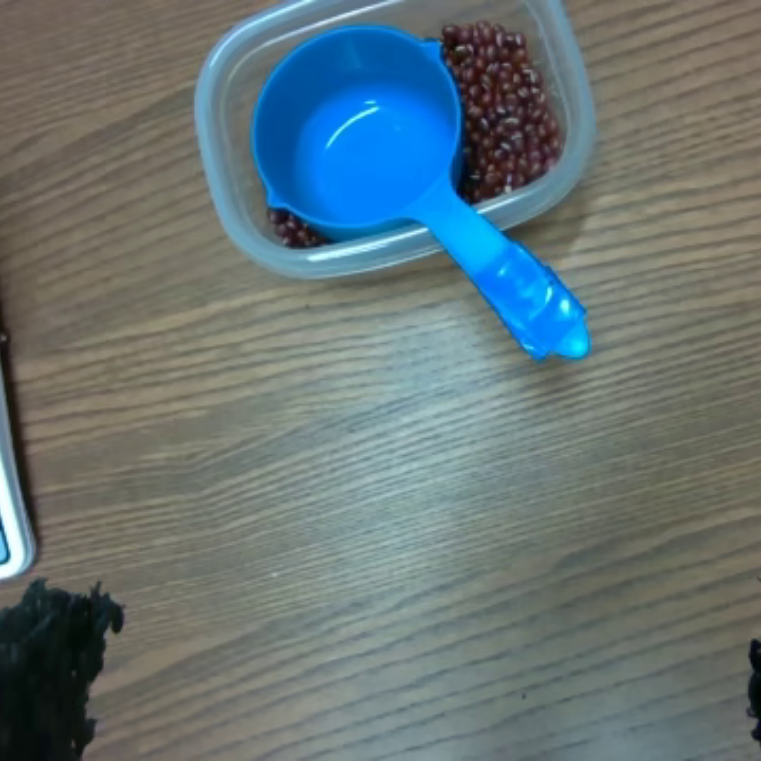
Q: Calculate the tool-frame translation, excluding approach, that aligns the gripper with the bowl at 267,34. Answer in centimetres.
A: 7.4 centimetres left; 8.3 centimetres up.
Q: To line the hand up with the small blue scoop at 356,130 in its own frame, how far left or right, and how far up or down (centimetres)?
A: 4.0 centimetres left; 4.3 centimetres up.
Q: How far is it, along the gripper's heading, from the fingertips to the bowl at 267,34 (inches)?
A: 9.9 inches.
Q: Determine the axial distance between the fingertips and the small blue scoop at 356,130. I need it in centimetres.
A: 26.9 centimetres.
